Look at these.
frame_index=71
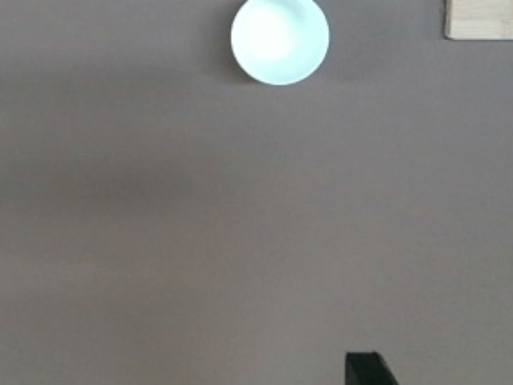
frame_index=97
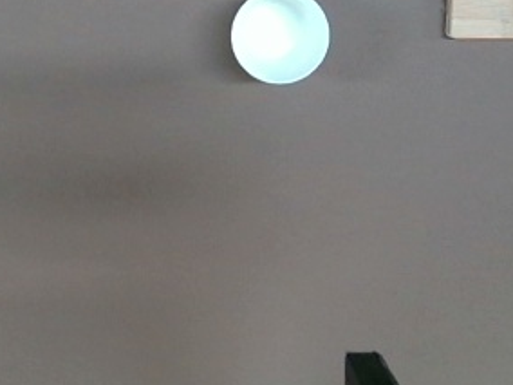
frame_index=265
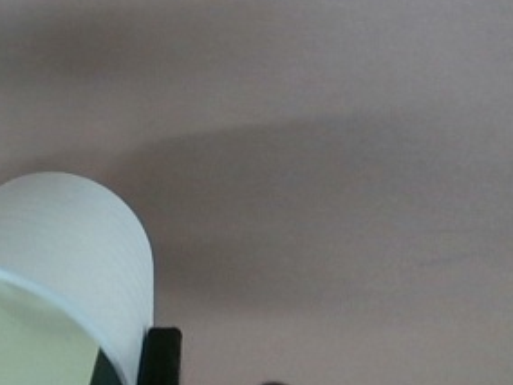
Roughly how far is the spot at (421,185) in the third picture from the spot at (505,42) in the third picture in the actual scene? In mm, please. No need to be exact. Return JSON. {"result_mm": 54}
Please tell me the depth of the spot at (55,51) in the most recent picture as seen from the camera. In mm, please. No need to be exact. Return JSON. {"result_mm": 223}
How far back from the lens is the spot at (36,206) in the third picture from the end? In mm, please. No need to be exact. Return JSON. {"result_mm": 672}
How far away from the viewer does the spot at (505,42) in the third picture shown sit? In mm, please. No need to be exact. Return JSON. {"result_mm": 230}
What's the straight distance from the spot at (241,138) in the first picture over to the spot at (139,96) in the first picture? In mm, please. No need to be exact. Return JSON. {"result_mm": 102}
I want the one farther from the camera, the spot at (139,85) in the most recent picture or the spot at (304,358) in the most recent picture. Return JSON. {"result": "spot at (304,358) in the most recent picture"}
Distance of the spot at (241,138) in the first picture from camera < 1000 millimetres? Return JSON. {"result": true}
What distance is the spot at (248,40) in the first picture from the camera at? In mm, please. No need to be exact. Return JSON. {"result_mm": 587}
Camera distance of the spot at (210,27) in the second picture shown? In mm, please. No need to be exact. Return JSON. {"result_mm": 623}
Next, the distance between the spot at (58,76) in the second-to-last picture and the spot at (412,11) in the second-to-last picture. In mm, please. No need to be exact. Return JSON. {"result_mm": 328}
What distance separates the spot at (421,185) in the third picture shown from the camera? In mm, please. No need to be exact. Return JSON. {"result_mm": 244}
